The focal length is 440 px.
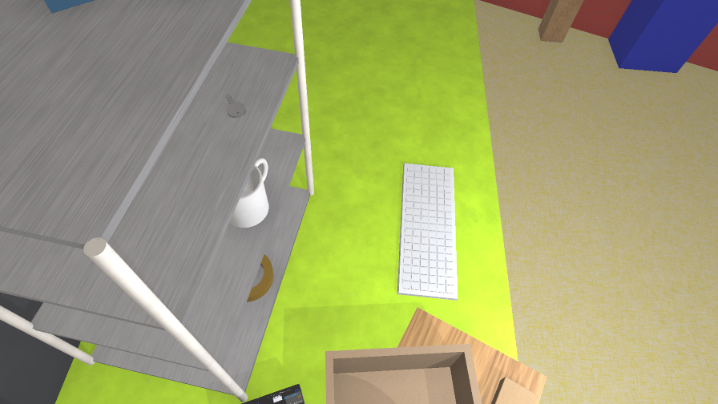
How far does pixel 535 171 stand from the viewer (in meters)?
2.23

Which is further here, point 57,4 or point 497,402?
point 497,402

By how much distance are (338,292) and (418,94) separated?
0.66 meters

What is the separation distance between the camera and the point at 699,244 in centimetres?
203.5

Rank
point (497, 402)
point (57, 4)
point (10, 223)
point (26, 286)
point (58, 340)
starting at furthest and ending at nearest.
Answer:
point (497, 402) > point (58, 340) > point (26, 286) > point (57, 4) > point (10, 223)

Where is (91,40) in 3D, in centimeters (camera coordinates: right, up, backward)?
(-26.9, 16.3, -44.6)

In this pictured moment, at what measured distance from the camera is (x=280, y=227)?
3.399 ft

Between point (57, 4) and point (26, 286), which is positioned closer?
point (57, 4)

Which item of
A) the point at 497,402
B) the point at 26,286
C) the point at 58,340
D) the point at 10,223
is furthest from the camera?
the point at 497,402

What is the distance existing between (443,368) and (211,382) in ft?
1.48

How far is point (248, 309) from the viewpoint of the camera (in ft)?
3.04

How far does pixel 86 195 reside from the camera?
346 millimetres

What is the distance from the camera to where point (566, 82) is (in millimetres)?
2602

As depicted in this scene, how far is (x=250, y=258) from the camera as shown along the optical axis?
767 millimetres

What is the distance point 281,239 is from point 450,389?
0.48 m

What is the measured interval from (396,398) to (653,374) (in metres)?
1.40

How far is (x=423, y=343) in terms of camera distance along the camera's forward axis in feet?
2.99

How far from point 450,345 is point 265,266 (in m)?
0.42

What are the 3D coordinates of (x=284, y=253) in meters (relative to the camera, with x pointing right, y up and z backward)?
(-0.169, -0.117, -0.999)

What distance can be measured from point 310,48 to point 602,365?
159.9 cm

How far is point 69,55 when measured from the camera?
1.417 feet

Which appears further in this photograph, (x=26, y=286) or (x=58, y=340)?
(x=58, y=340)

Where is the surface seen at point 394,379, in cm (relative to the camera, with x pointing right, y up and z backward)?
(7.0, -34.8, -86.8)
